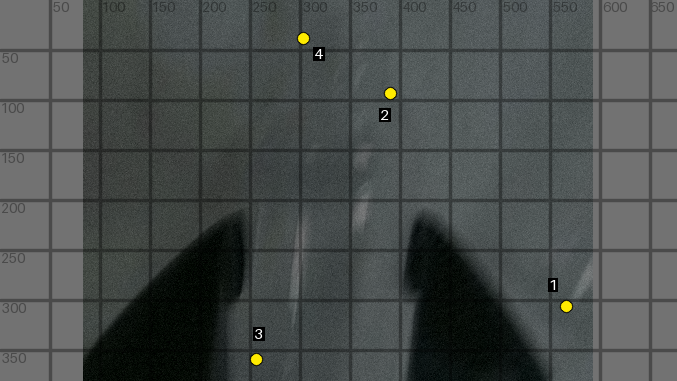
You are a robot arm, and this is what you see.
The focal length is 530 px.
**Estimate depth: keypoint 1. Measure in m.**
0.148 metres.

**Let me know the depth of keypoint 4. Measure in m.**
0.130 metres.

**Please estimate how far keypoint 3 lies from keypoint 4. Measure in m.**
0.092 metres.

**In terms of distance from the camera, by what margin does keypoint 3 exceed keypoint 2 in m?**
0.020 metres.

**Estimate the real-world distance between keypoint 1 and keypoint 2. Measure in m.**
0.077 metres.

